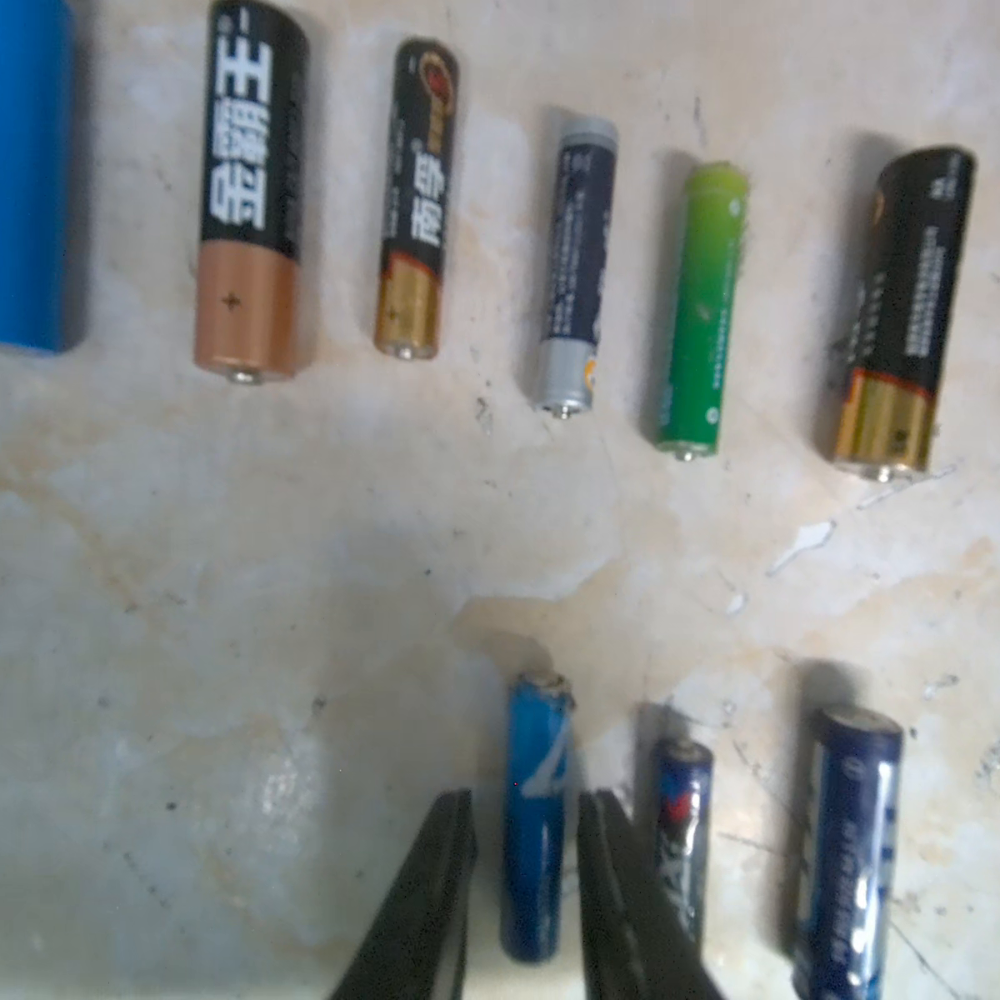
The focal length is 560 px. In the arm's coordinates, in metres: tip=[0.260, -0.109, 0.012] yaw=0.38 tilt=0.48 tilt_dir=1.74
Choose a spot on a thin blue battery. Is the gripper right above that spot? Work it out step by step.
Thin blue battery: at (7, 39)
Going straight down, the gripper lands at: (541, 817)
Gap right in the image ≈ -0.074 m
Gap up in the image ≈ 0.108 m
Image right, in the arm's axes = (cos(yaw), sin(yaw)) = (cos(0.38), sin(0.38)) = (0.929, 0.371)
Image up, in the arm's axes = (-sin(yaw), cos(yaw)) = (-0.371, 0.929)
Move = gap right · image right + gap up · image up = -0.074 · (0.929, 0.371) + 0.108 · (-0.371, 0.929) = (-0.109, 0.073) m
New position = tip + move = (0.260, -0.109) + (-0.109, 0.073) = (0.151, -0.036) m
Length of the move = √((-0.109)² + 0.073²) = 0.131 m
Lined up (within 0.02 m)? 0.131 ≥ 0.02, so no
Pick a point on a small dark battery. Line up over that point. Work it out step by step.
Small dark battery: at (923, 185)
Going straight down, the gripper lands at: (541, 817)
Gap right in the image ≈ 0.059 m
Gap up in the image ≈ 0.097 m
Image right, in the arm's axes = (cos(yaw), sin(yaw)) = (cos(0.38), sin(0.38)) = (0.929, 0.371)
Image up, in the arm's axes = (-sin(yaw), cos(yaw)) = (-0.371, 0.929)
Move = gap right · image right + gap up · image up = 0.059 · (0.929, 0.371) + 0.097 · (-0.371, 0.929) = (0.019, 0.112) m
New position = tip + move = (0.260, -0.109) + (0.019, 0.112) = (0.279, 0.003) m
Length of the move = √(0.019² + 0.112²) = 0.114 m
Already lined up (within 0.02 m)? 0.114 ≥ 0.02, so no
